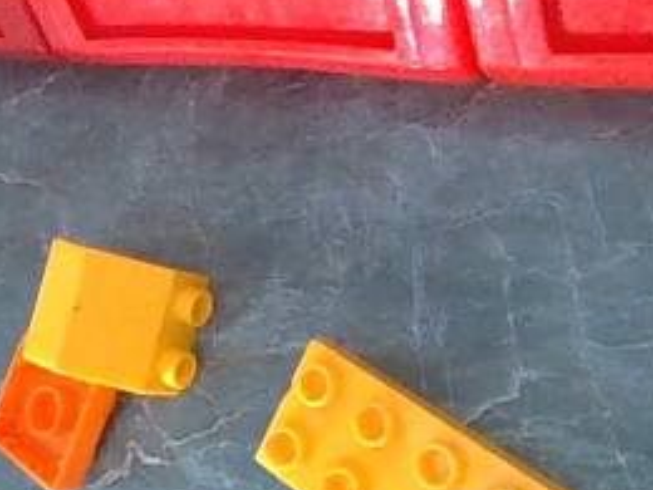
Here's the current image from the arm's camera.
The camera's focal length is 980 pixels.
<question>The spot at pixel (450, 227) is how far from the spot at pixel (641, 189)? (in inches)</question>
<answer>approx. 1.6 in</answer>
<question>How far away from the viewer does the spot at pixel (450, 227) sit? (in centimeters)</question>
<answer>approx. 23.0 cm</answer>
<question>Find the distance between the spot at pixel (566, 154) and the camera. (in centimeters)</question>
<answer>approx. 21.9 cm</answer>
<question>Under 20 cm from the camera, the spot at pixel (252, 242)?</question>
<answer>no</answer>
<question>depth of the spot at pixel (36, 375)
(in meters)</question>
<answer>approx. 0.271 m</answer>
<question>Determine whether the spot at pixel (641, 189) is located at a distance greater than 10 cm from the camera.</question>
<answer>yes</answer>
